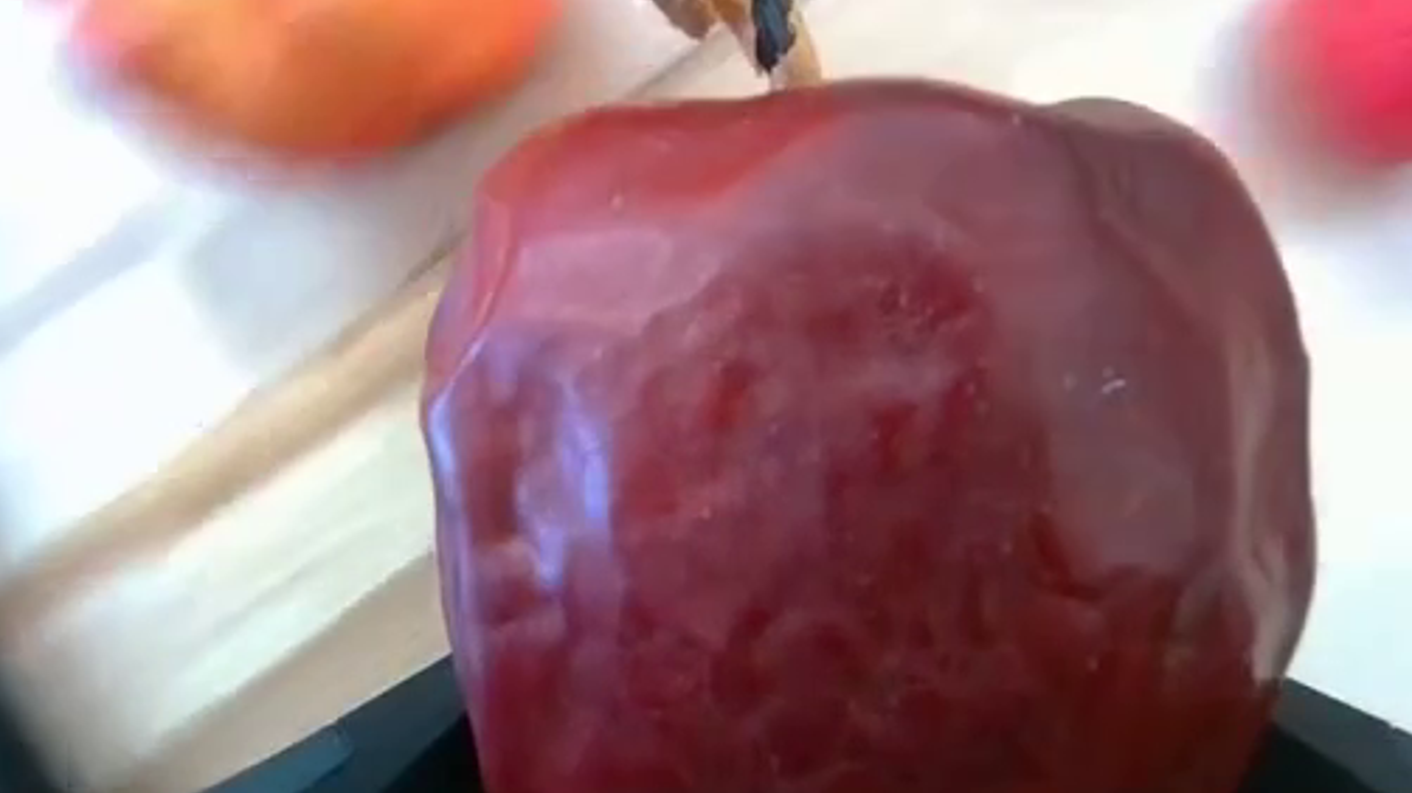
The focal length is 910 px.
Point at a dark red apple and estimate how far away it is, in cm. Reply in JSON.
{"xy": [870, 513], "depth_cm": 5.7}
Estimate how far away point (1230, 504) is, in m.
0.06
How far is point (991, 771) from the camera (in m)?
0.06
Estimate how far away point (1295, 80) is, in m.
0.16
